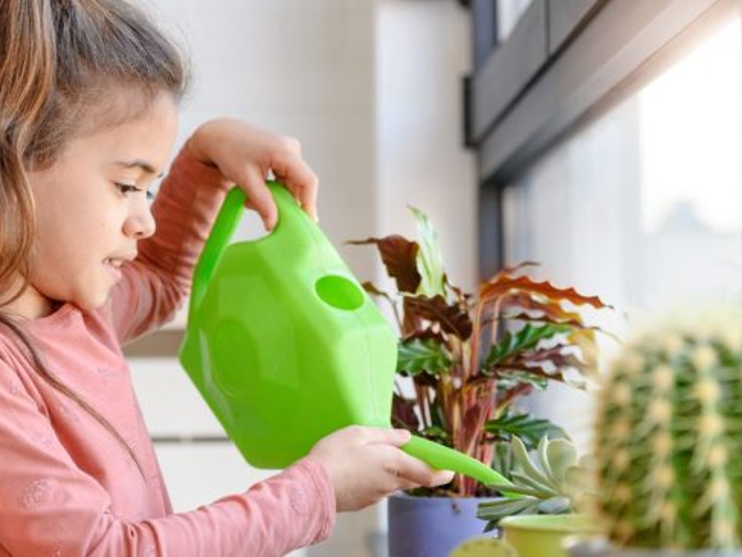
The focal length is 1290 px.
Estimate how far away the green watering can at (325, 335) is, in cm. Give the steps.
Opposite edges: (270, 181), (500, 487)
Actual size ≈ 29.6 cm
Apparent size = √((500 − 270)² + (487 − 181)²) = 383 px
Depth = focal length × actual size ÷ apparent size = 1290 × 29.6 ÷ 383 = 99.7 cm
